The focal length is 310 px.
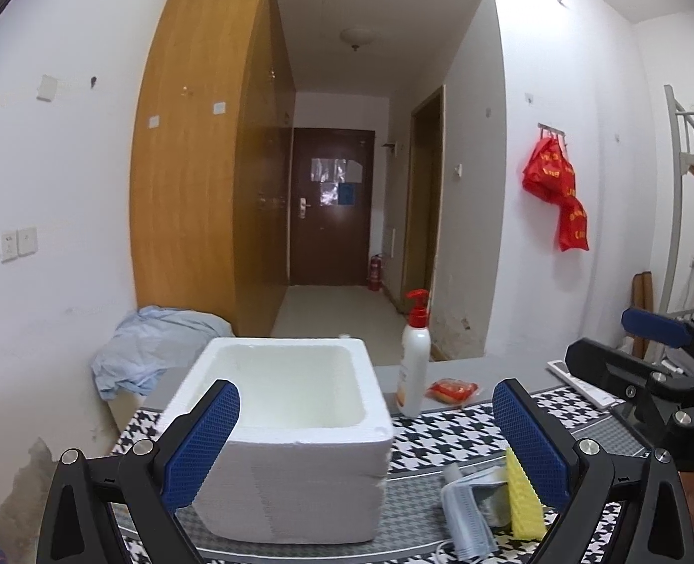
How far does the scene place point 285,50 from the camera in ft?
7.031

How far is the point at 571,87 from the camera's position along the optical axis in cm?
115.3

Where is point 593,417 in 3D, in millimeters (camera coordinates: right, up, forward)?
(437, -240, 377)

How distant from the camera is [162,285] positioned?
4.486 feet

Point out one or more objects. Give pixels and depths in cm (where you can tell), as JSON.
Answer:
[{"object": "blue face mask", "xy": [468, 513], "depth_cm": 21.9}, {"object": "yellow foam net sleeve", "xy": [523, 498]}, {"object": "white foam box", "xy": [283, 434], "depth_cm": 19.2}]

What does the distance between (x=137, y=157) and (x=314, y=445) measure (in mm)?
1619

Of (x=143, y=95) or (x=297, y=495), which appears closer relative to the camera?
(x=297, y=495)

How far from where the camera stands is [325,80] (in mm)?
3046

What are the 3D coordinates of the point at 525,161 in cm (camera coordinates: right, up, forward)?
(87.6, 61.0, 125.9)

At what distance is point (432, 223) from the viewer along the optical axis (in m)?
2.473

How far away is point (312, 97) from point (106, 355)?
145.74 inches

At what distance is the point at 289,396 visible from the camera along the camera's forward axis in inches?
13.70

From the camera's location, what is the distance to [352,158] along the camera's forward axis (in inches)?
145.47

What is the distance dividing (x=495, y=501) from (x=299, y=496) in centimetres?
21.2

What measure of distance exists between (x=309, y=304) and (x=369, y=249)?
120.8 cm

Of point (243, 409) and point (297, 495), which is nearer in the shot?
point (297, 495)

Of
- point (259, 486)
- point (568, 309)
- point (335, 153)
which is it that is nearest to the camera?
point (259, 486)

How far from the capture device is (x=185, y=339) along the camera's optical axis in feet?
3.795
